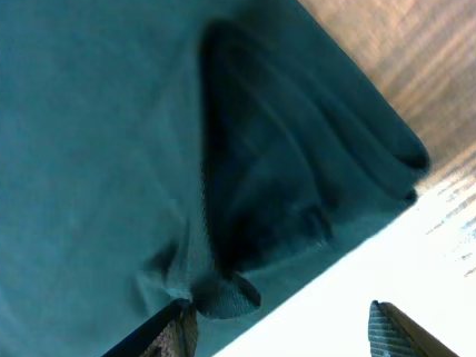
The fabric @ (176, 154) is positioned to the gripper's left.
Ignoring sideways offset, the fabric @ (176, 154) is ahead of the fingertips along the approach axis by 0.066m.
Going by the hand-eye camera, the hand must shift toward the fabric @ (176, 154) up.
